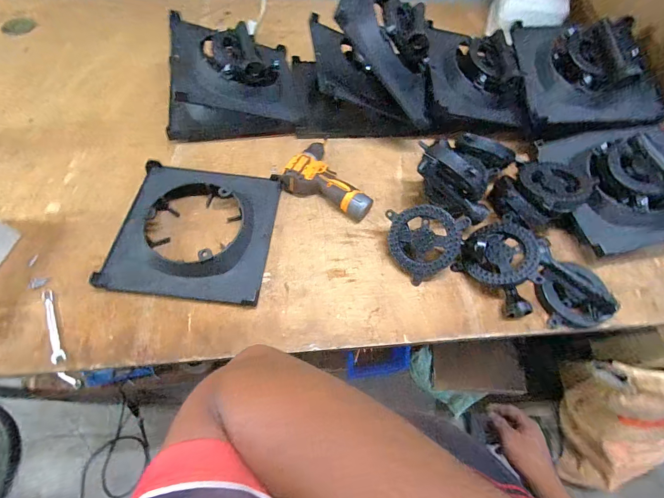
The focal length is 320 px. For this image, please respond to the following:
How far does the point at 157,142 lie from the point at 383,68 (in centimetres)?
53.7

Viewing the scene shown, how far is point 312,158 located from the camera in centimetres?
72.2

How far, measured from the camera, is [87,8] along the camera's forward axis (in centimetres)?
93.7

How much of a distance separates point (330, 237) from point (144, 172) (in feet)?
1.433

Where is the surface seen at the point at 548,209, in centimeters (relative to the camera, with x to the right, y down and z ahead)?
(43.3, -7.8, 64.2)

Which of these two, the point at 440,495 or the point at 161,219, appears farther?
the point at 161,219

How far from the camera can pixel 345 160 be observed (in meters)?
0.771

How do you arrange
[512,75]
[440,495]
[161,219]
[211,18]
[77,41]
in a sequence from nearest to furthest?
1. [440,495]
2. [161,219]
3. [512,75]
4. [77,41]
5. [211,18]

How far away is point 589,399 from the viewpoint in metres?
1.091

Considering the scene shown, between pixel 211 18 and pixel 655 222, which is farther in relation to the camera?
pixel 211 18

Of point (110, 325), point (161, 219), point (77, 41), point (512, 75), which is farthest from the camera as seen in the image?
point (77, 41)

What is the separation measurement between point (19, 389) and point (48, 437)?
8.09 inches

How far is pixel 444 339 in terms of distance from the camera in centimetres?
58.6

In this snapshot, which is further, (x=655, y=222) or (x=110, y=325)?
(x=655, y=222)

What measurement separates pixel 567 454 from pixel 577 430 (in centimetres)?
11.4

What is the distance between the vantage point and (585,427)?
3.649 feet

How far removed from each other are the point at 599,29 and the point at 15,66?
4.733ft

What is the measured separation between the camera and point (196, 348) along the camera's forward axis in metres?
0.555

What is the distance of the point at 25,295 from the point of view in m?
0.574

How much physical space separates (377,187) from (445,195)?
165 mm

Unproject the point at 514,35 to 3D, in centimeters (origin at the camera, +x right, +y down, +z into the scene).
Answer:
(45.1, -52.7, 79.1)

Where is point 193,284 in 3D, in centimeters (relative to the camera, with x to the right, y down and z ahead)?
(-25.4, 6.5, 58.5)

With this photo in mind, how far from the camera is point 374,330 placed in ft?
1.940
